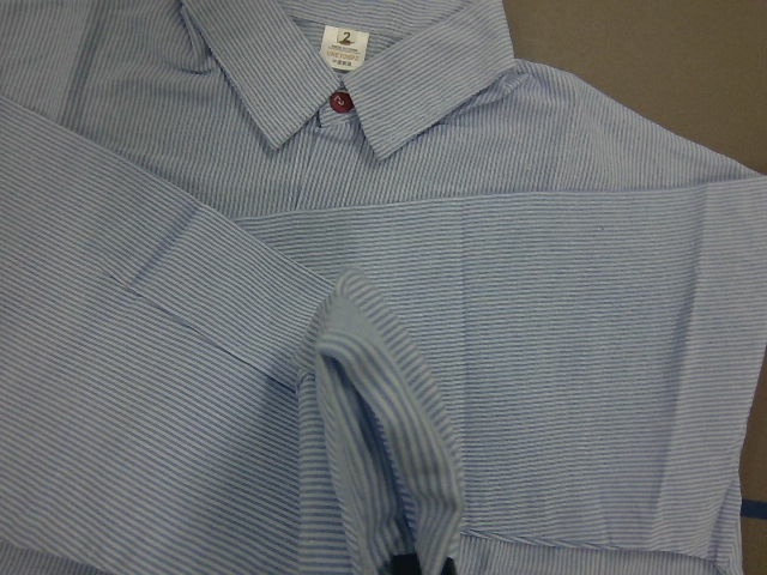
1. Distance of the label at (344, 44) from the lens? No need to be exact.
32cm
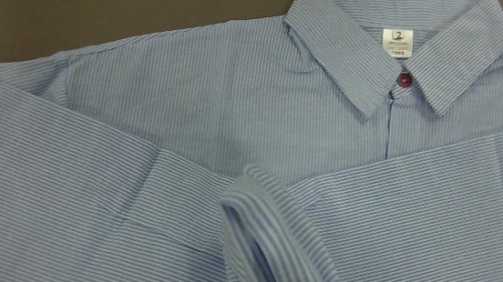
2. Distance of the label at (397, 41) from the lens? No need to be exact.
36cm
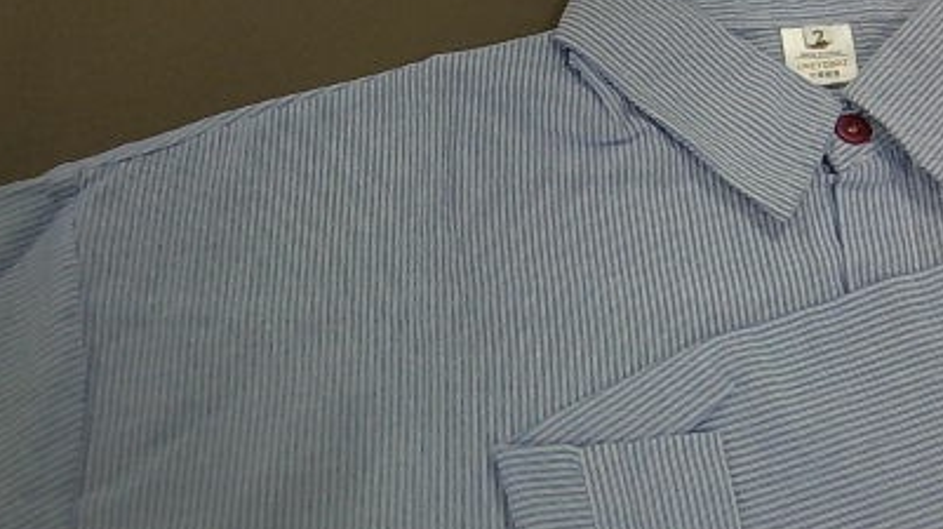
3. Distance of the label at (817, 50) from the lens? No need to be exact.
40cm
